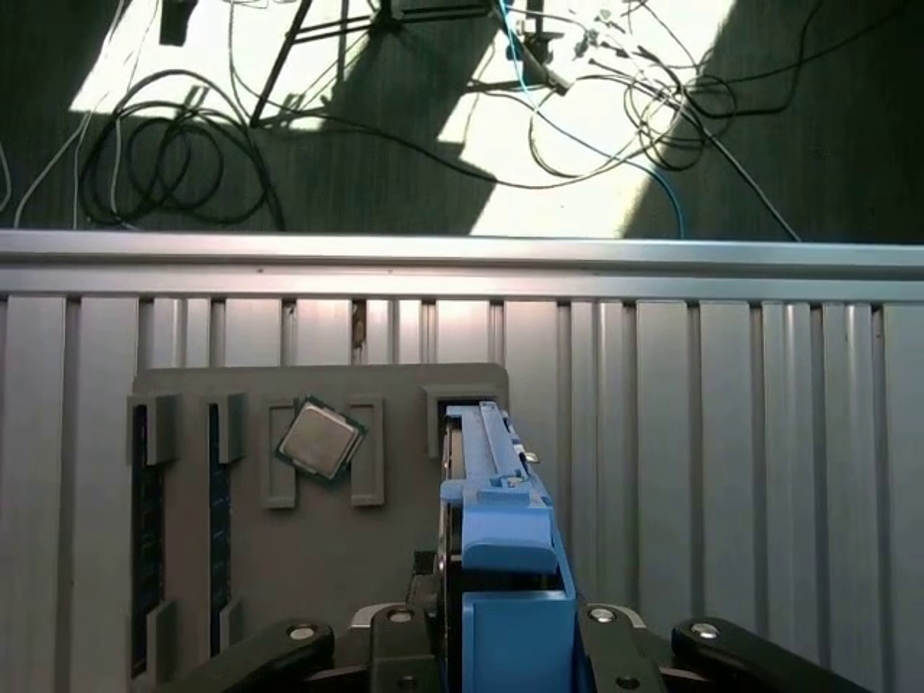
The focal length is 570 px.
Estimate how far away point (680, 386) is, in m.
0.342
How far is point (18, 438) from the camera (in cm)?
31.2
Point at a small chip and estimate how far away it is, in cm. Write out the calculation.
Location: (322, 439)
Endpoints: (292, 424), (349, 459)
Apparent span = √((349 - 292)² + (459 - 424)²) = 67 px
Physical span ≈ 3.5 cm
Depth = focal length · physical span / apparent span = 570 · 3.5 / 67 = 29.8 cm
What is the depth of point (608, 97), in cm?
122.0
